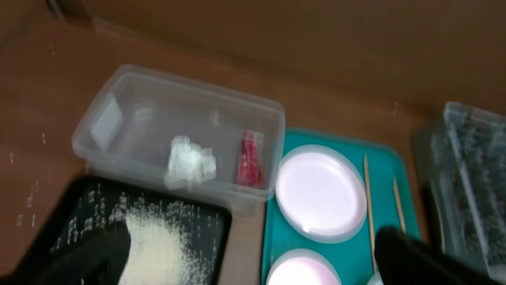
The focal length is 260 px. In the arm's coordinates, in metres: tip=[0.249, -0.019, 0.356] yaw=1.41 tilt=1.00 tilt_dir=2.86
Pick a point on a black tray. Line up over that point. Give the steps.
Black tray: at (71, 222)
Going straight down, the gripper lands at: (208, 279)
Error right in the image ≈ -0.227 m
Error up in the image ≈ 0.076 m
Image right, in the arm's axes = (cos(yaw), sin(yaw)) = (cos(1.41), sin(1.41)) = (0.160, 0.987)
Image up, in the arm's axes = (-sin(yaw), cos(yaw)) = (-0.987, 0.160)
Move = error right × image right + error up × image up = -0.227 × (0.160, 0.987) + 0.076 × (-0.987, 0.160) = (-0.111, -0.212) m
New position = tip + move = (0.249, -0.019) + (-0.111, -0.212) = (0.138, -0.231) m
Distance to move = √((-0.111)² + (-0.212)²) = 0.239 m
Already lined up (within 0.02 m)? 0.239 ≥ 0.02, so no
